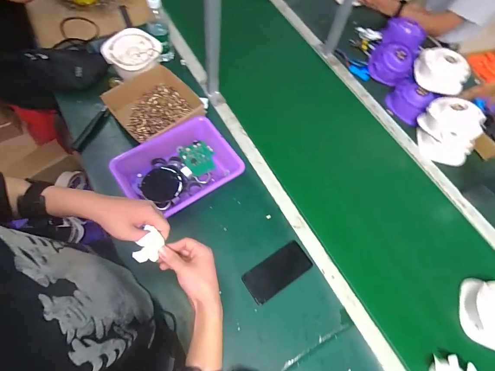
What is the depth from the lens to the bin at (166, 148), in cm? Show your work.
Opposite edges: (125, 196), (224, 138)
Physical span across the view ≈ 29.0 cm
Apparent span = √((224 - 125)² + (196 - 138)²) = 115 px
Focal length ≈ 290 px
Distance from the camera = focal length · physical span / apparent span = 290 · 29.0 / 115 = 73.1 cm
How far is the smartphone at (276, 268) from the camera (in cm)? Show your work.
Opposite edges: (248, 291), (304, 252)
Physical span across the view ≈ 16.3 cm
Apparent span = √((304 - 248)² + (291 - 252)²) = 68 px
Distance from the camera = focal length · physical span / apparent span = 290 · 16.3 / 68 = 69.5 cm
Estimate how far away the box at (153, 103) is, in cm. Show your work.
Opposite edges: (117, 122), (188, 86)
Physical span across the view ≈ 22.6 cm
Apparent span = √((188 - 117)² + (122 - 86)²) = 80 px
Distance from the camera = focal length · physical span / apparent span = 290 · 22.6 / 80 = 81.9 cm
